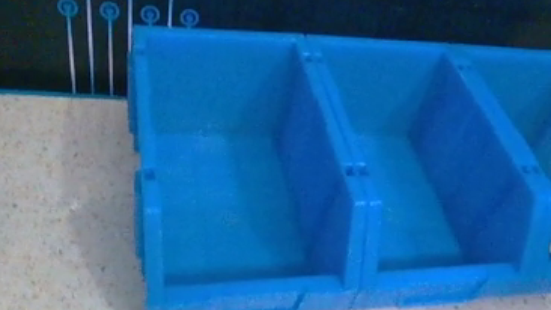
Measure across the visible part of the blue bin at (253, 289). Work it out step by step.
Actual size ≈ 14.7 cm
Opposite edges: (136, 177), (347, 166)
Size in the image = sqrt((347 - 136)^2 + (177 - 166)^2) = 211 px
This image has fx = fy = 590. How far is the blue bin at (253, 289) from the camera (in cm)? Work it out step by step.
Depth = focal length * actual size / size in the image = 590 * 14.7 / 211 = 41.1 cm
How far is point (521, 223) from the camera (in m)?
0.464
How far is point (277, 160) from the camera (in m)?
0.572
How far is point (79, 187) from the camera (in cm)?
50.8
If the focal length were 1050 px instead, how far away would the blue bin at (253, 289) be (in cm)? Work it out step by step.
Depth = focal length * actual size / size in the image = 1050 * 14.7 / 211 = 73.2 cm
